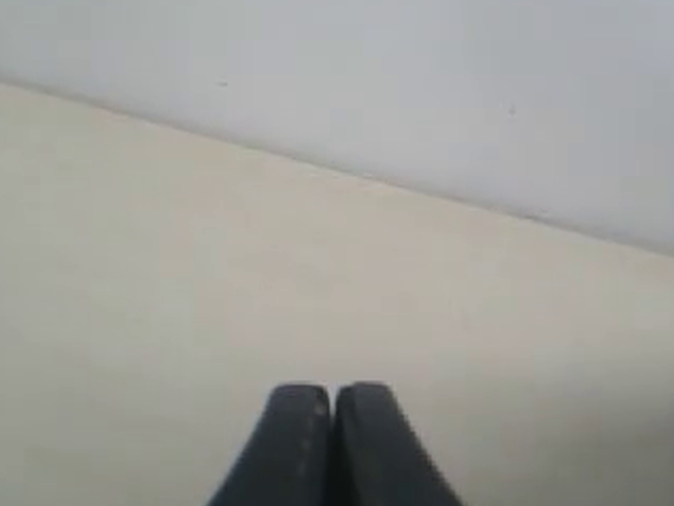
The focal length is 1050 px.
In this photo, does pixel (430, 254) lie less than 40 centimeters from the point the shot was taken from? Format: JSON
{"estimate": false}
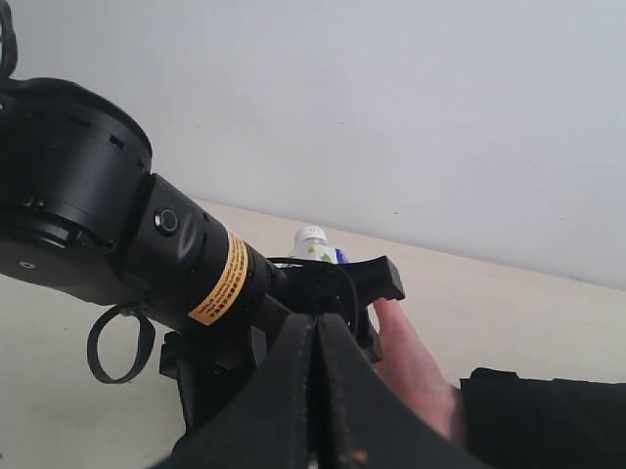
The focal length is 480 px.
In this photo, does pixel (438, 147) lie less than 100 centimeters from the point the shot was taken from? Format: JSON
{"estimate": true}
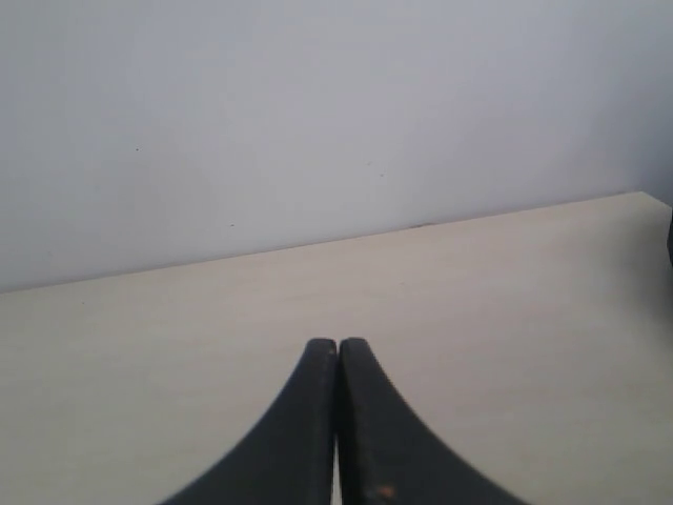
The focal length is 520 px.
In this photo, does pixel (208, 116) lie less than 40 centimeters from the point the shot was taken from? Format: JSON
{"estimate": false}
